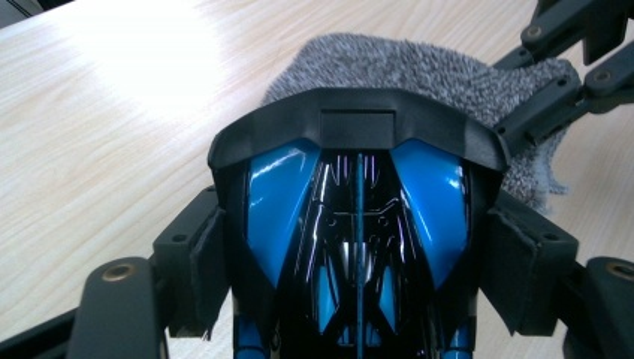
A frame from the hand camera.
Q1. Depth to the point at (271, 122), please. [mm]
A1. 77mm.

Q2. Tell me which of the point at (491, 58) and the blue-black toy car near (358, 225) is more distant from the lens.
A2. The point at (491, 58).

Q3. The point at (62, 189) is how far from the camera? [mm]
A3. 206mm.

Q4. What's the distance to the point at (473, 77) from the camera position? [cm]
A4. 14.4cm.

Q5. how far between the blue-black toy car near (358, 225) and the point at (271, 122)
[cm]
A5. 3.2cm.

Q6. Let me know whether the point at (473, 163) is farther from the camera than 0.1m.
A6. No.

